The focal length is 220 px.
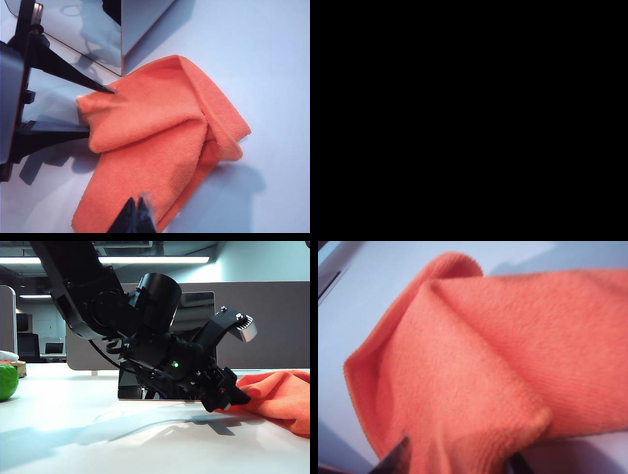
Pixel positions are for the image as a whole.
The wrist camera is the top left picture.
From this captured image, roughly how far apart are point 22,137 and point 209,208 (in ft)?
0.627

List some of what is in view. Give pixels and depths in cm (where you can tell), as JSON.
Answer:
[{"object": "cloth", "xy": [159, 141], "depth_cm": 21.6}, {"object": "mirror", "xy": [82, 39]}]

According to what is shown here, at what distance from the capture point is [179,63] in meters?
0.241

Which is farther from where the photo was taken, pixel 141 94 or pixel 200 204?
pixel 141 94

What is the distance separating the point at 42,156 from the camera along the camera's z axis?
25.3 centimetres

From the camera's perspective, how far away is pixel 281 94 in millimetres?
273

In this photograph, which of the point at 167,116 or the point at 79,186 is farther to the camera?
the point at 79,186

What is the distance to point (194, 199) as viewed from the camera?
0.776ft

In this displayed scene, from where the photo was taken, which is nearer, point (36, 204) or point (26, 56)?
point (26, 56)

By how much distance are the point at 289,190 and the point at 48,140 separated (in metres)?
0.251

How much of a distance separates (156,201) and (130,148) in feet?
0.189

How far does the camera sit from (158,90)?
0.252 m

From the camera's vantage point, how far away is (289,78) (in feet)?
0.916

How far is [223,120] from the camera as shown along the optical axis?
206mm

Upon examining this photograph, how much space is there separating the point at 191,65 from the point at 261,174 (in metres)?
0.143

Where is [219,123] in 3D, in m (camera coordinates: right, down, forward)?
(0.057, 0.007, 0.201)

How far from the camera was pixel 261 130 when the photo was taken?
0.259 metres

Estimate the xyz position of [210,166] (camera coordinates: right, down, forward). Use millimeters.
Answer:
(58, 55, 240)
